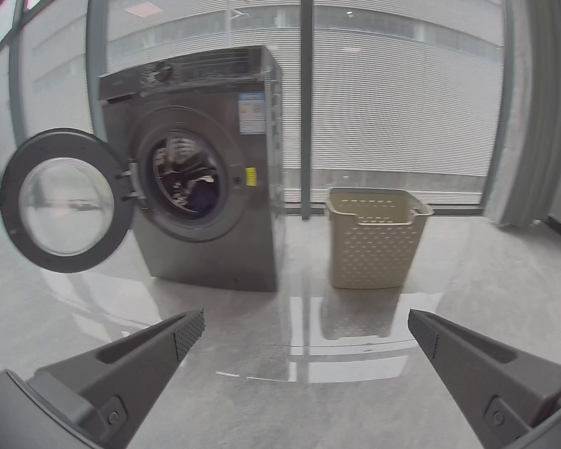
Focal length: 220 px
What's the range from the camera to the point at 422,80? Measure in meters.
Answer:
0.966
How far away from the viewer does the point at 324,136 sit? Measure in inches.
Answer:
48.0
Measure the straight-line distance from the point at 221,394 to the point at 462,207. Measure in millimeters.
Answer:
1852
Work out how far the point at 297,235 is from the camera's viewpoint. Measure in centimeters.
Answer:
121.8
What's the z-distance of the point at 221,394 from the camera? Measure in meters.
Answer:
0.517
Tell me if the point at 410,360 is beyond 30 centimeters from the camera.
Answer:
yep
